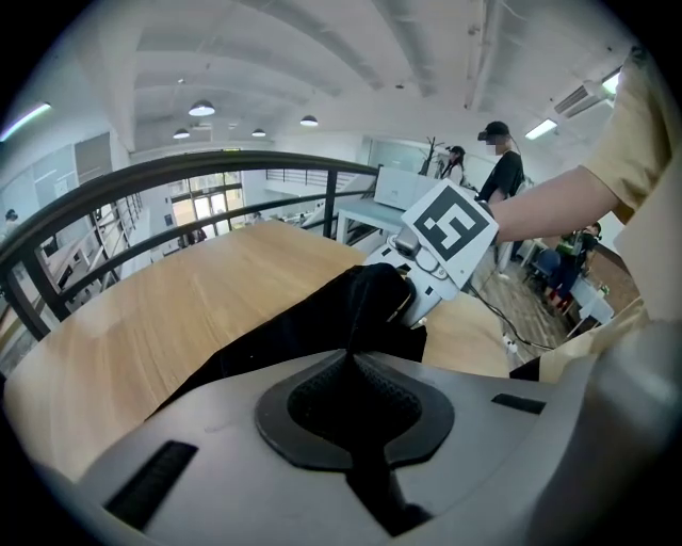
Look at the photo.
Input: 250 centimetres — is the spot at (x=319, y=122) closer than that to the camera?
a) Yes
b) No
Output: b
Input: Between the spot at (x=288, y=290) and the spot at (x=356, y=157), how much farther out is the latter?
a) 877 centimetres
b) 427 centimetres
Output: b
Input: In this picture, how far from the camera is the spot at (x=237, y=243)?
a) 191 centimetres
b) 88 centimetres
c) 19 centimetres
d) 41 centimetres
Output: d
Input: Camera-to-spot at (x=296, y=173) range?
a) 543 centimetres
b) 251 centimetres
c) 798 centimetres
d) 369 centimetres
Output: a
